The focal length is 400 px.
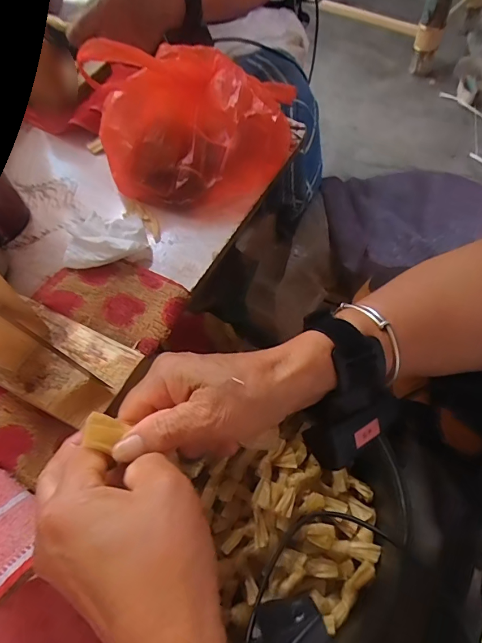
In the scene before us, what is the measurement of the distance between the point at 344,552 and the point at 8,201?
1.625 feet

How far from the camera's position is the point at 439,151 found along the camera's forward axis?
3.731 ft

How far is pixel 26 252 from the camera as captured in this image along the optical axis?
39.5cm

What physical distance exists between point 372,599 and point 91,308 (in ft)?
1.342

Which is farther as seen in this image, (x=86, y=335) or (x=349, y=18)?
(x=349, y=18)

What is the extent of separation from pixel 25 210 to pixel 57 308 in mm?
129

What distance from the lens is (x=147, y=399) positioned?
23.4cm

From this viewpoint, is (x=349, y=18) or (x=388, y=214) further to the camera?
(x=349, y=18)

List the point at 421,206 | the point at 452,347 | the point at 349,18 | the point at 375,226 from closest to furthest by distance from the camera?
the point at 452,347
the point at 375,226
the point at 421,206
the point at 349,18

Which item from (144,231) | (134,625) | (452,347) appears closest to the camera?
(134,625)

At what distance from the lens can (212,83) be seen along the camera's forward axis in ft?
1.302

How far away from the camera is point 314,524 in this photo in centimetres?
42.1

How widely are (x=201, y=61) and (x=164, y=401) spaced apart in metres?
0.351

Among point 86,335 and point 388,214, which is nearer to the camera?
point 86,335

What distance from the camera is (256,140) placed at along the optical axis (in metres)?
0.405

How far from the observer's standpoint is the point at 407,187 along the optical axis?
75.0cm

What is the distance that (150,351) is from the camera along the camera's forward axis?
336 mm

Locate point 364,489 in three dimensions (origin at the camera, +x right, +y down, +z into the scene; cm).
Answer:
(14.4, 19.5, 46.6)

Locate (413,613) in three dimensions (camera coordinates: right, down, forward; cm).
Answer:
(17.7, 29.9, 41.1)

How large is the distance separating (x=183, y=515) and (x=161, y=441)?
47 mm

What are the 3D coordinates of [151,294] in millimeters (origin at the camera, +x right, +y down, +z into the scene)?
(-80, -25, 361)

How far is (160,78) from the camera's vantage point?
0.388 meters

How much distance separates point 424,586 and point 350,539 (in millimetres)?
85
